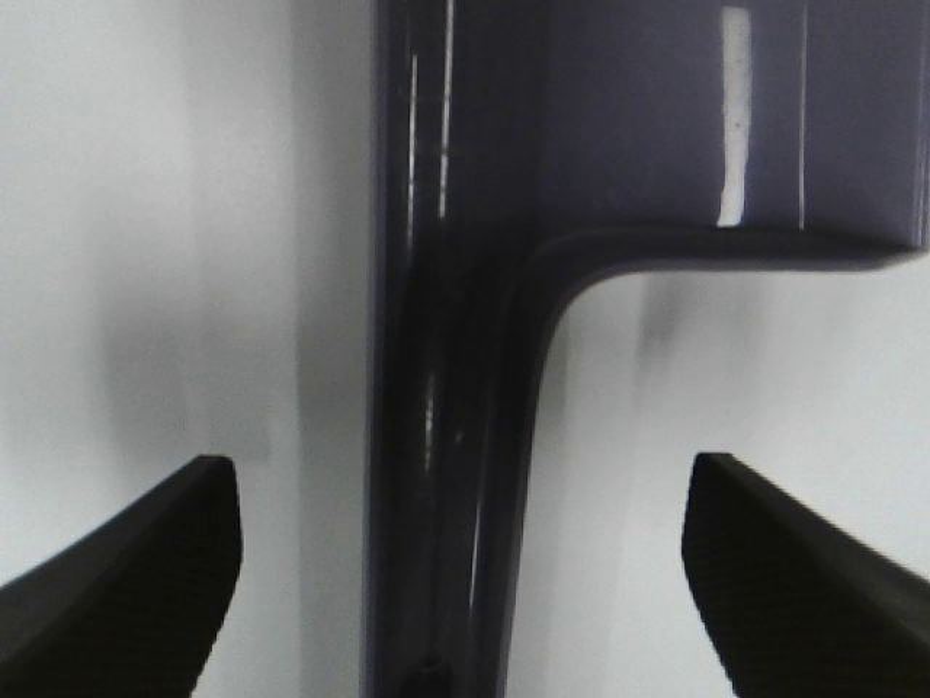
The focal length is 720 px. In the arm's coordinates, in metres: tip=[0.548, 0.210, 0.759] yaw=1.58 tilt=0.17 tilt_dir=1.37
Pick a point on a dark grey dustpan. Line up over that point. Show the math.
Dark grey dustpan: pixel (573, 144)
Spot straight below the gripper: (435, 412)
Gap right in the picture ≈ 0.026 m
Gap up in the picture ≈ 0.054 m
Picture right, in the arm's axes = (cos(yaw), sin(yaw)) = (cos(1.58), sin(1.58)) = (-0.009, 1.000)
Picture up, in the arm's axes = (-sin(yaw), cos(yaw)) = (-1.000, -0.009)
Move = gap right × picture right + gap up × picture up = 0.026 × (-0.009, 1.000) + 0.054 × (-1.000, -0.009) = (-0.054, 0.026) m
Target = tip + move = (0.548, 0.210) + (-0.054, 0.026) = (0.494, 0.236) m
Distance to move = √((-0.054)² + 0.026²) = 0.060 m
Lined up before the move (within 0.02 m)? 0.060 ≥ 0.02, so no
